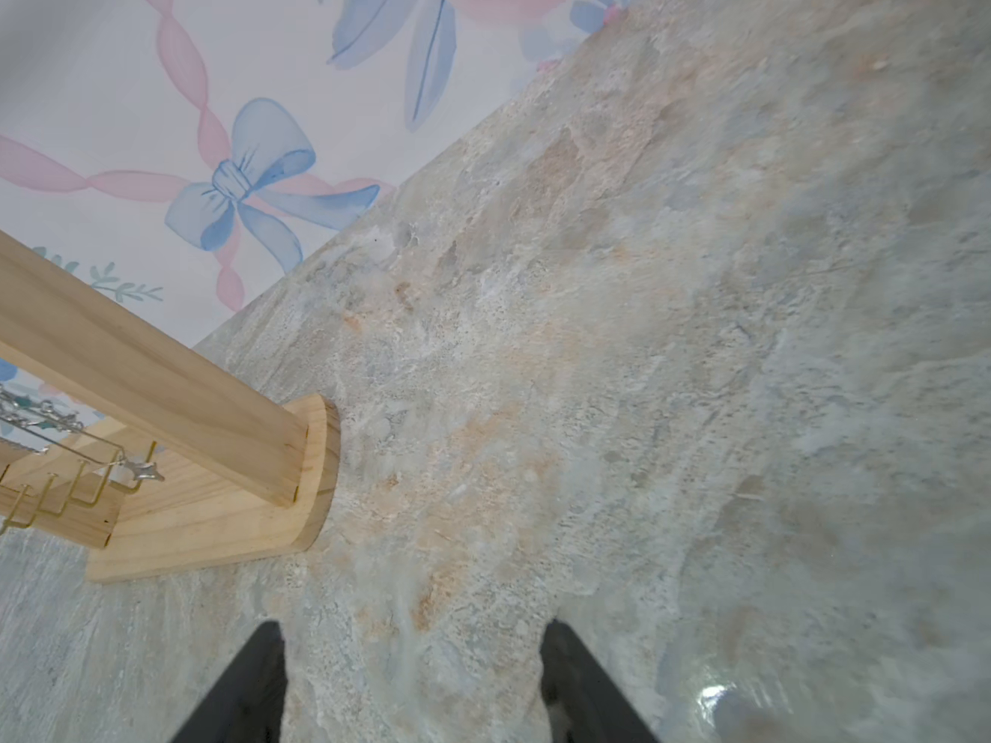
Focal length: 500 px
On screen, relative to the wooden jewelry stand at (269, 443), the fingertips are lower.
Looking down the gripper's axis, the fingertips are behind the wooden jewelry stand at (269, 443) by 16 cm.
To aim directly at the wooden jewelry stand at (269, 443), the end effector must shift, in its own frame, down.
